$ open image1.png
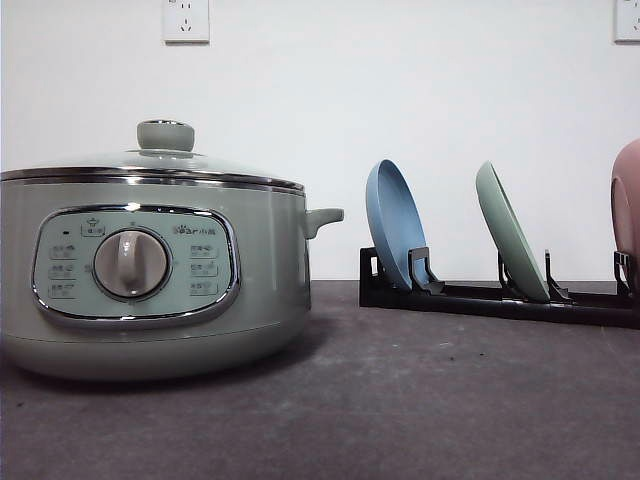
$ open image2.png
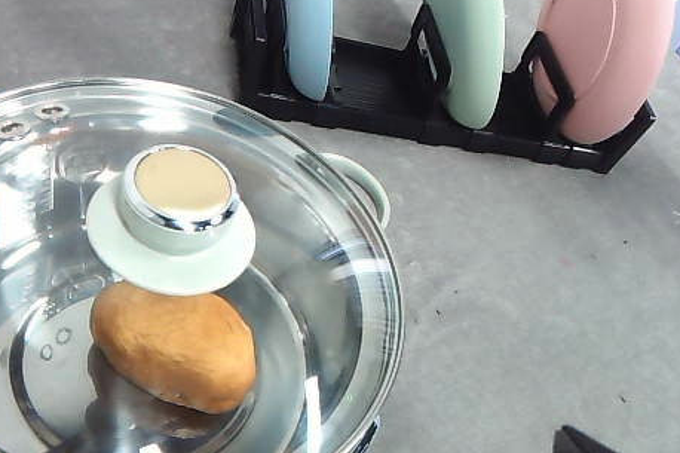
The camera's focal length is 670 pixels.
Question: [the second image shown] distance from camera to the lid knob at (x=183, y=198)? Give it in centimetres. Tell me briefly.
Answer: Relative to the camera, the lid knob at (x=183, y=198) sits at a depth of 27.0 centimeters.

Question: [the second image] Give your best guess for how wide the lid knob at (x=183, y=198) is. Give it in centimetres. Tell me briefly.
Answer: The span of the lid knob at (x=183, y=198) from edge to edge is 6.1 centimeters.

